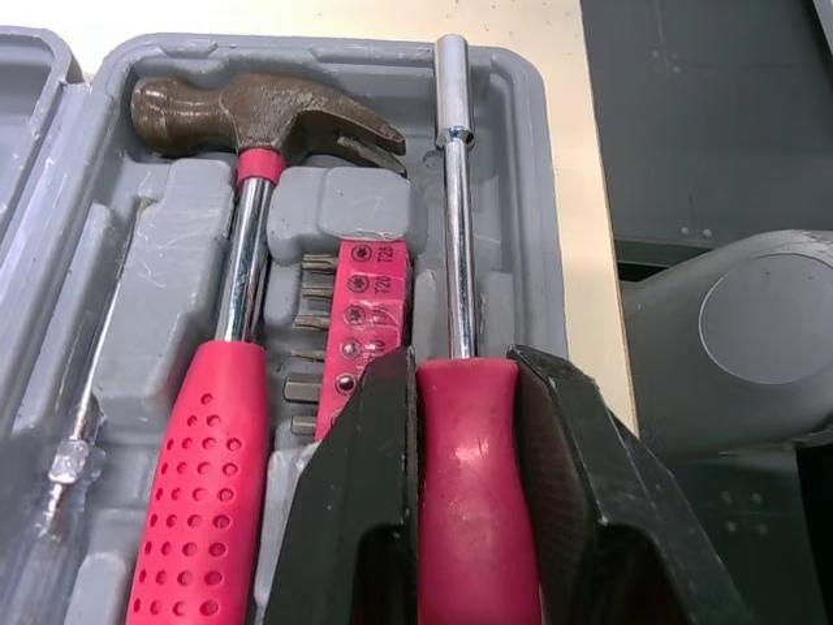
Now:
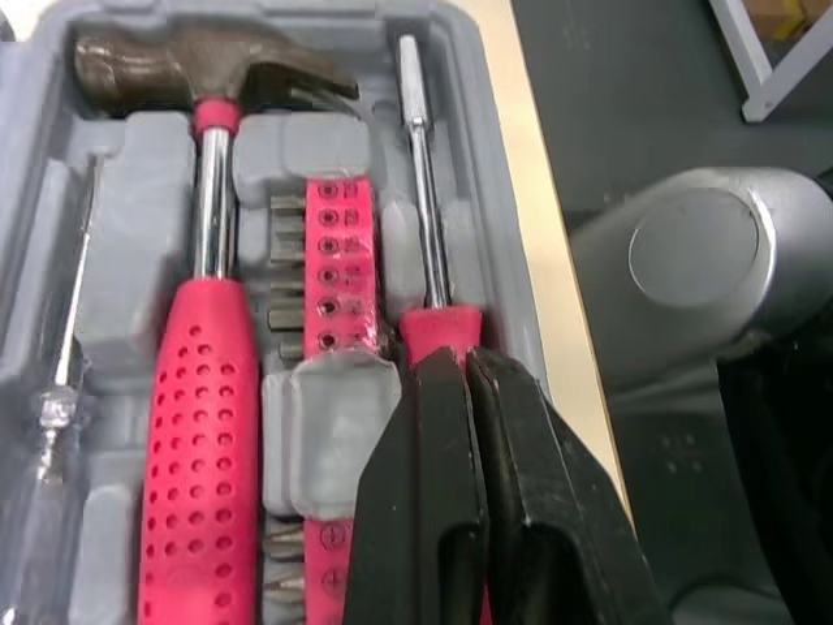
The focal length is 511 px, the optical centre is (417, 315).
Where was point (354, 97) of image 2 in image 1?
[401, 152]
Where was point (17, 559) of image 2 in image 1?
[4, 623]
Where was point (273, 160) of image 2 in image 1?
[310, 216]
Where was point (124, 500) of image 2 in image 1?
[118, 570]
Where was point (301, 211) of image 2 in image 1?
[332, 273]
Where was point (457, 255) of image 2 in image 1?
[494, 334]
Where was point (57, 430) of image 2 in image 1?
[64, 486]
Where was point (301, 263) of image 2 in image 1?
[325, 330]
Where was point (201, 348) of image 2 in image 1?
[210, 418]
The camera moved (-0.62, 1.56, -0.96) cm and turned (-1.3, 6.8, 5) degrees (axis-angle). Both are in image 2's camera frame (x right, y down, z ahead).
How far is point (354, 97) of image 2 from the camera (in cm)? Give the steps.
Same point in image 1: (401, 152)
Lens distortion: small
Without the rotation = (401, 152) rotated by (1.3, -6.8, -5) degrees = (324, 142)
Parallax in y = 142 − 97 = 45 px
Pixels from centre = 142 − 315 = -173 px
Depth = (focal length × move down − pixels from centre × move ahead) ÷ parallax = (511 × 1.56 − (-173) × (-0.96)) ÷ 45 = (797.16 − 166.08) ÷ 45 = 631.08 ÷ 45 = 14.0 cm
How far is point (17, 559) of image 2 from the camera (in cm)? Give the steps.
Same point in image 1: (4, 623)
Lens distortion: small
Without the rotation = (4, 623) rotated by (1.3, -6.8, -5) degrees = (-67, 680)
Parallax in y = 680 − 559 = 121 px
Pixels from centre = 680 − 315 = 365 px
Depth = (focal length × move down − pixels from centre × move ahead) ÷ parallax = (511 × 1.56 − 365 × (-0.96)) ÷ 121 = (797.16 − (-350.4)) ÷ 121 = 1147.56 ÷ 121 = 9.5 cm
